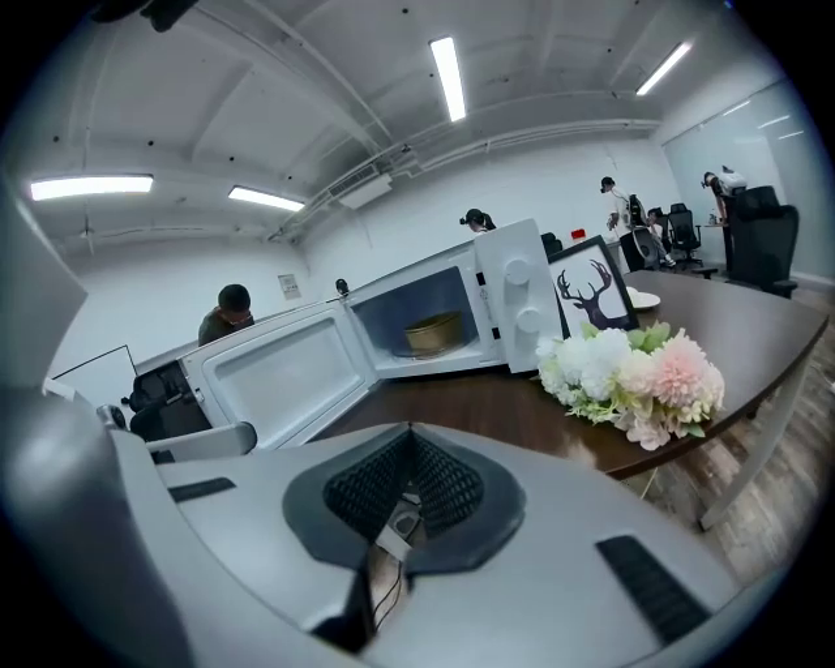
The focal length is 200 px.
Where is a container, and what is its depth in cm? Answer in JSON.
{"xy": [431, 334], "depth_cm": 47.9}
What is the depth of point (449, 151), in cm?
258.8
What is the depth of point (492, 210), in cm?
305.5
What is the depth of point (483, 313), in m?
0.348
